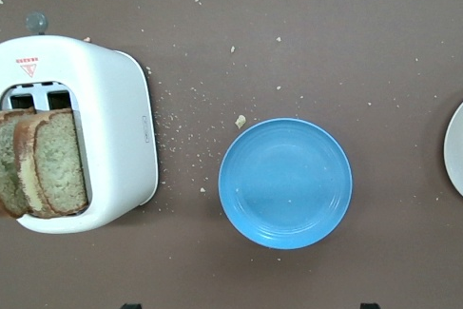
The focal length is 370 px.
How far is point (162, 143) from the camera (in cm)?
56.4
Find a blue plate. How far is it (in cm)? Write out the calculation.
Position in the image: (284, 182)
Opposite edges: (219, 183), (351, 183)
Span in pixels = 351 - 219 = 132 px
Real span ~ 19.7 cm
Depth = focal length * real span / span in pixels = 370 * 19.7 / 132 = 55.2 cm
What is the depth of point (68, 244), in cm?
59.5
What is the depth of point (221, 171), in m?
0.546
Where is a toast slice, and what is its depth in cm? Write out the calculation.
Position in the image: (48, 156)
Opposite edges: (40, 113), (57, 216)
Span in pixels = sqrt((57 - 40)**2 + (216 - 113)**2) = 104 px
Real span ~ 10.2 cm
Depth = focal length * real span / span in pixels = 370 * 10.2 / 104 = 36.3 cm
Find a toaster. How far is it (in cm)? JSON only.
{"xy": [43, 72], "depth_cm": 39.2}
